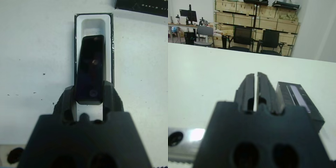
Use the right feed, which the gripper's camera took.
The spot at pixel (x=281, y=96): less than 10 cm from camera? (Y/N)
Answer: N.
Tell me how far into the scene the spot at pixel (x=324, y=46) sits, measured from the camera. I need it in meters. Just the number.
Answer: 2.178
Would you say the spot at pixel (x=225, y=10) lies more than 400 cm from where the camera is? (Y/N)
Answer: N.
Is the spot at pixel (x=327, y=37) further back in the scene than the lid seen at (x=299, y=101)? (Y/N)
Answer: Y.
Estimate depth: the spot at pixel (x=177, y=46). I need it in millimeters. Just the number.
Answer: 535
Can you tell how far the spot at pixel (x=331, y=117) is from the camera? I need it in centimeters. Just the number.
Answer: 19.0
